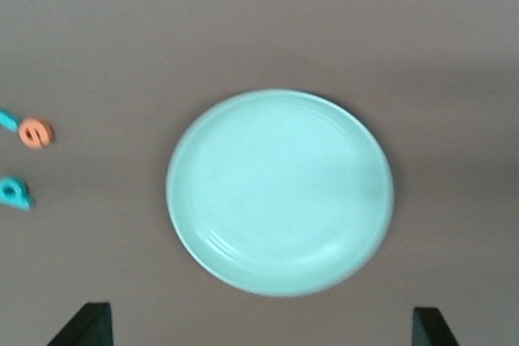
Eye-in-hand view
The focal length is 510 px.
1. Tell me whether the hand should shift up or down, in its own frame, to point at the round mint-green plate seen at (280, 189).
Down.
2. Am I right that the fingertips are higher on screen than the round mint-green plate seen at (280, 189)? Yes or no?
No.
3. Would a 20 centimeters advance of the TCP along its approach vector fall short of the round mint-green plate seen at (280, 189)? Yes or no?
Yes.
